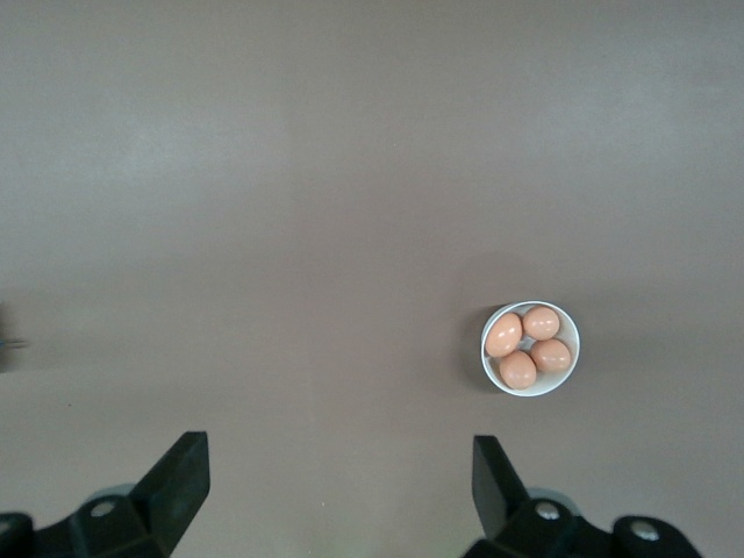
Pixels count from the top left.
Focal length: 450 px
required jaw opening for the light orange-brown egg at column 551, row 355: 4.4 cm.
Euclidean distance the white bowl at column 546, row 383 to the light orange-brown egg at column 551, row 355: 3.7 cm.
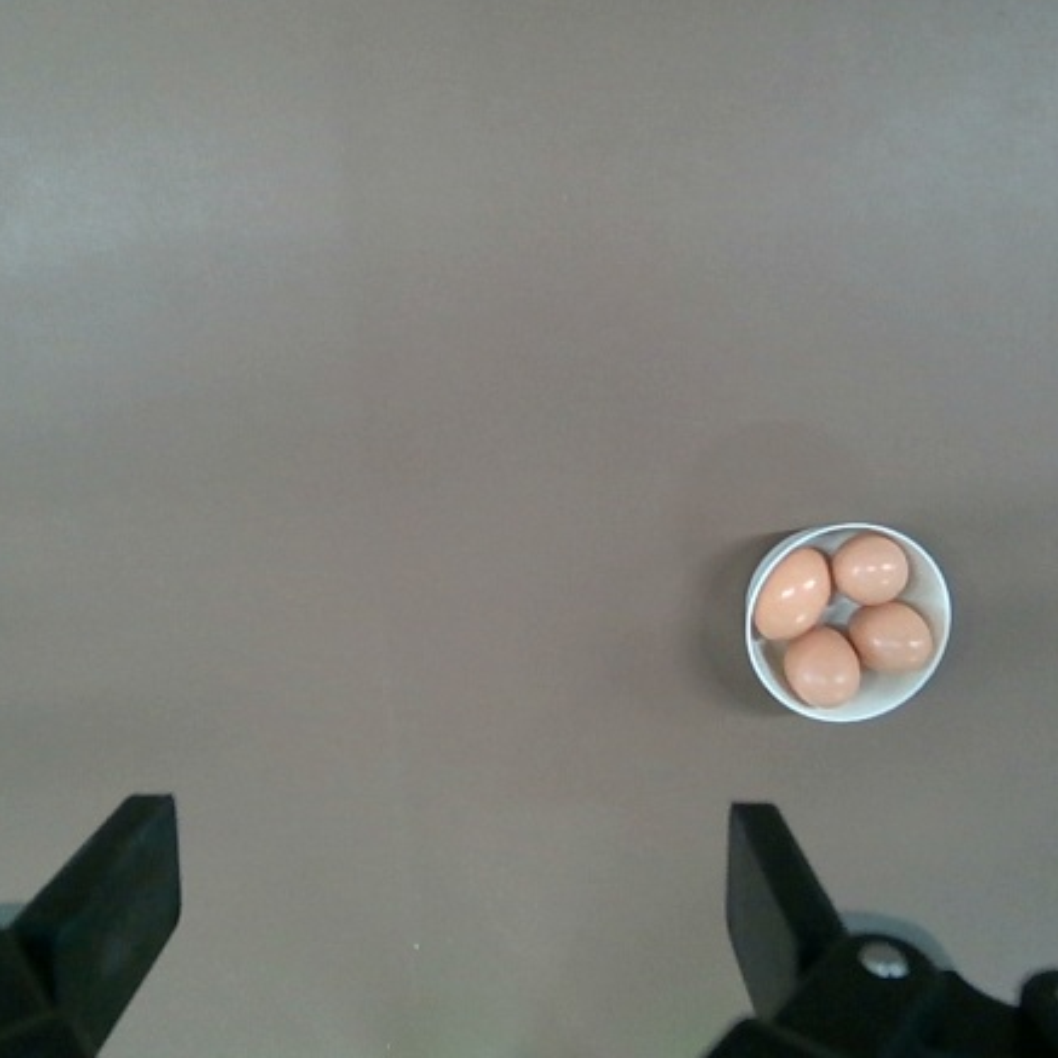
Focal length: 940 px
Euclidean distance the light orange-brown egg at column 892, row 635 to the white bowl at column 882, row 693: 3.7 cm.
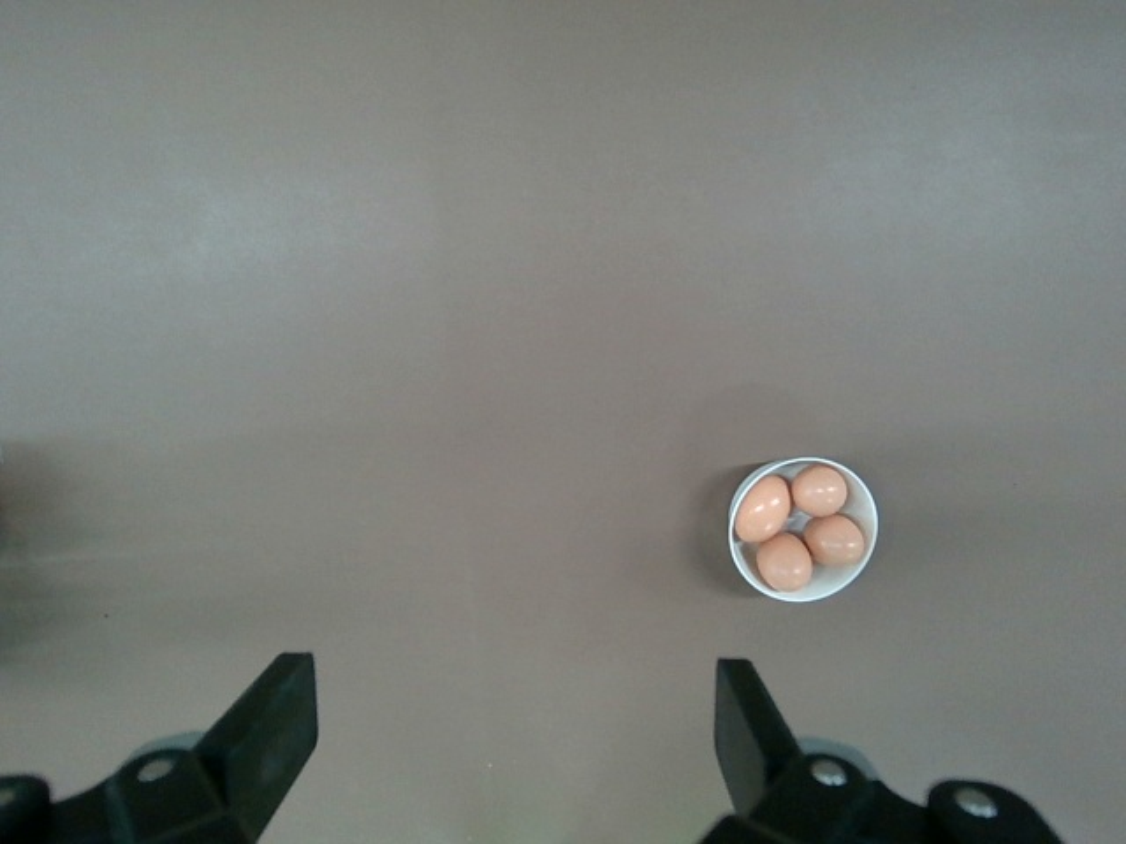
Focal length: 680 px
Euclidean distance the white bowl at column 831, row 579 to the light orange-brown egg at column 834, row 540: 3.4 cm.
